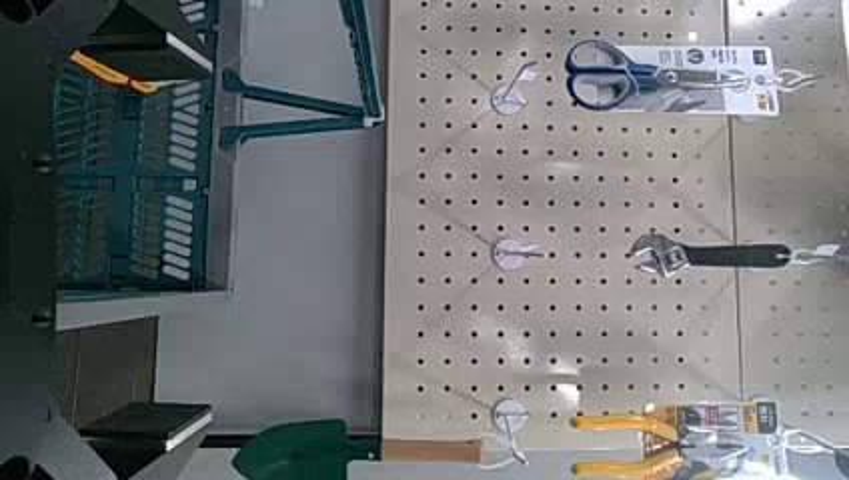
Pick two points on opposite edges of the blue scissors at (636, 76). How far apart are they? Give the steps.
True size ≈ 17.4 cm
Opposite edges: (569, 76), (747, 76)
Apparent size = 747 - 569 = 178 px
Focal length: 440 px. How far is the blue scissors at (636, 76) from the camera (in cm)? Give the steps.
Distance from the camera = focal length · true size / apparent size = 440 · 17.4 / 178 = 43.0 cm
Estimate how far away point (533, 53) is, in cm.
49.7
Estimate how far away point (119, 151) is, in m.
0.34
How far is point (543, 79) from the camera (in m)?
0.49
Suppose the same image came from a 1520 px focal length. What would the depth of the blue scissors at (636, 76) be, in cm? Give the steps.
Distance from the camera = focal length · true size / apparent size = 1520 · 17.4 / 178 = 148.6 cm
